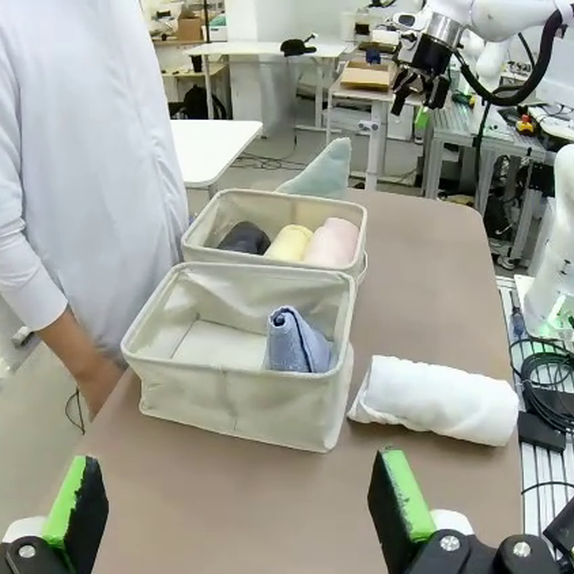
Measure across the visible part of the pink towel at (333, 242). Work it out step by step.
Actual size ≈ 7.5 cm
Opposite edges: (313, 238), (355, 248)
Size in pixels = √((355 − 313)² + (248 − 238)²) = 43 px
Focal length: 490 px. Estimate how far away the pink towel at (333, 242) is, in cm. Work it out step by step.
Depth = focal length × actual size / size in pixels = 490 × 7.5 / 43 = 85.5 cm
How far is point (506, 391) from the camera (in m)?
0.57
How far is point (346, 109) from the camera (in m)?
3.62
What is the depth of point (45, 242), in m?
0.70
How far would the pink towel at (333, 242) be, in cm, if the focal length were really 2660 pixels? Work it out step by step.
Depth = focal length × actual size / size in pixels = 2660 × 7.5 / 43 = 464.0 cm
